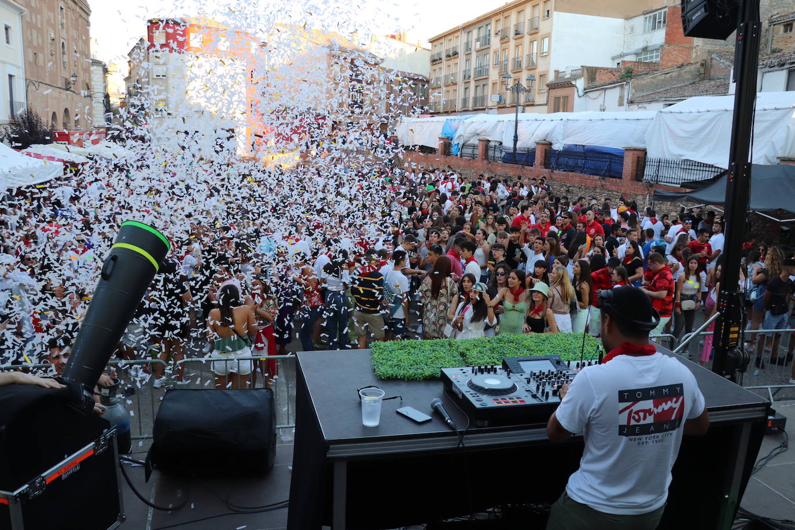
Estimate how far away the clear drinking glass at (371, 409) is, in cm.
265.8
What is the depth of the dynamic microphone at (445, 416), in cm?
283.2
